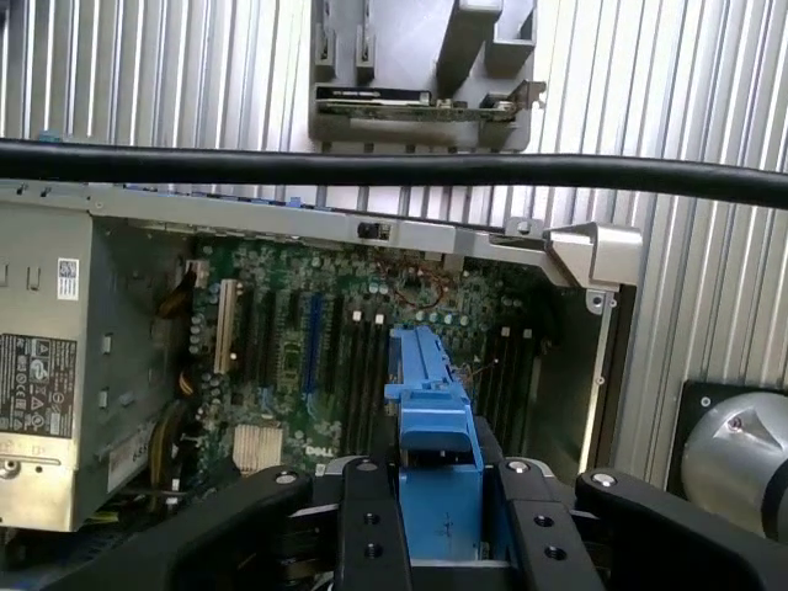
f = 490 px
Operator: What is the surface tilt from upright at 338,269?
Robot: About 88°
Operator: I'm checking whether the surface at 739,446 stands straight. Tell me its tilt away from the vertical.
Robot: About 16°
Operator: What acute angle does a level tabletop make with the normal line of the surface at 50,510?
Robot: About 88°
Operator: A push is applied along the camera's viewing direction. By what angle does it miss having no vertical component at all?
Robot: About 85°
